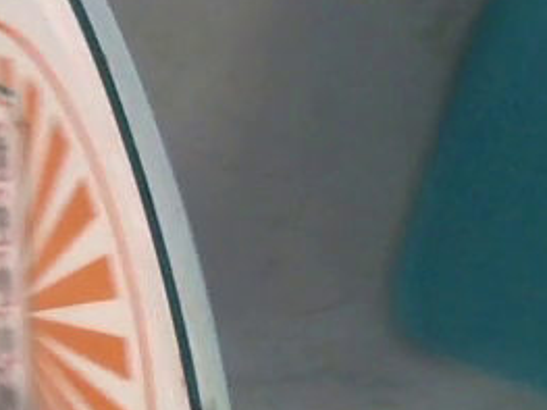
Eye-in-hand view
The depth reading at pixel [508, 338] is 29.2 cm.
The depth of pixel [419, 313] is 34.4 cm.
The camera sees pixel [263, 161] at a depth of 32.0 cm.
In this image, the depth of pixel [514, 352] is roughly 29.0 cm.
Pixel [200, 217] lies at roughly 30.7 cm from the camera.
